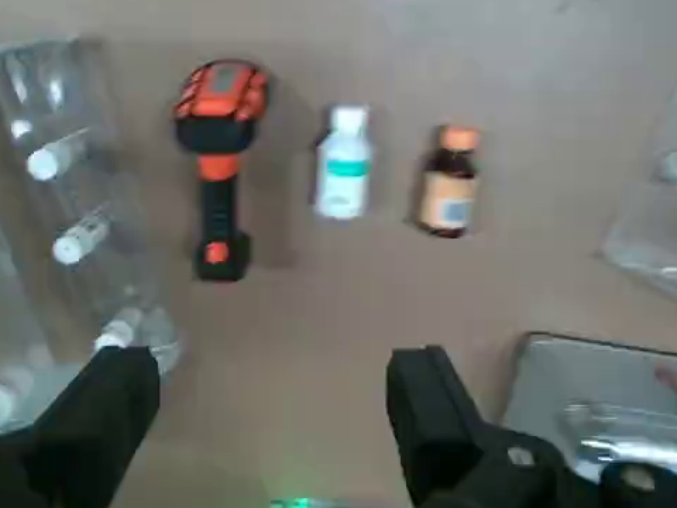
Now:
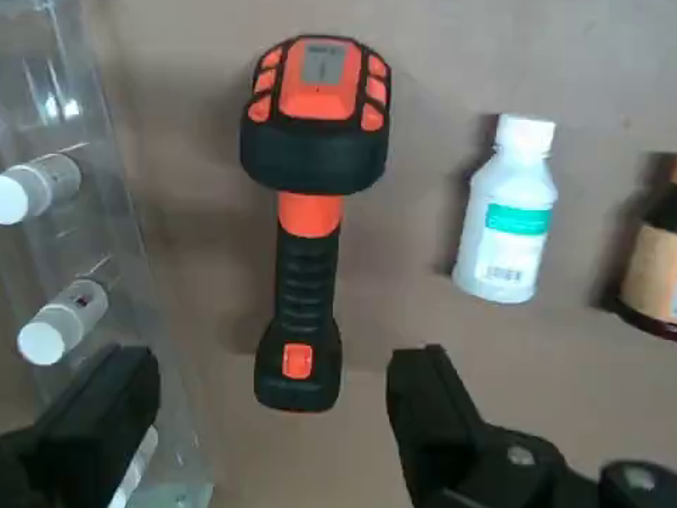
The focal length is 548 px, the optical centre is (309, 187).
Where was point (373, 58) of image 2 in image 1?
[256, 74]
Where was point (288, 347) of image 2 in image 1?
[212, 244]
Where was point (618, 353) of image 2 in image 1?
[423, 250]
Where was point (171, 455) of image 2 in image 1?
[152, 325]
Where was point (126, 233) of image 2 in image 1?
[116, 183]
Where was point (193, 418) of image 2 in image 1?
[164, 301]
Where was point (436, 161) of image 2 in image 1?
[300, 134]
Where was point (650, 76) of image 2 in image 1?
[423, 79]
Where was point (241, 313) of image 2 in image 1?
[190, 232]
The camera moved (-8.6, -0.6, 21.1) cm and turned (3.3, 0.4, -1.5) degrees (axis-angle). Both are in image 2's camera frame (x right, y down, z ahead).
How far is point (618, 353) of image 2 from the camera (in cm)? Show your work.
In image 1: (423, 250)
Lens distortion: small
With the camera's turn undone = (423, 250) rotated by (-3.3, -0.4, 1.5) degrees = (418, 285)
Parallax in x = 418 - 618 = -200 px
Pixels from centre = 418 - 309 = 109 px
Depth = (focal length * move right - pixels from centre * move ahead) / parallax = (548 * (-8.6) - 109 * 21.1) / (-200) = (-4712.8 - 2299.9) / (-200) = -7012.7 / (-200) = 35.1 cm
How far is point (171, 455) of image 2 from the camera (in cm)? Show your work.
In image 1: (152, 325)
Lens distortion: small
With the camera's turn undone = (152, 325) rotated by (-3.3, -0.4, 1.5) degrees = (141, 355)
Parallax in y = 355 - 455 = -100 px
Pixels from centre = 355 - 187 = 168 px
Depth = (focal length * move down - pixels from centre * move ahead) / parallax = (548 * (-0.6) - 168 * 21.1) / (-100) = (-328.8 - 3544.8) / (-100) = -3873.6 / (-100) = 38.7 cm
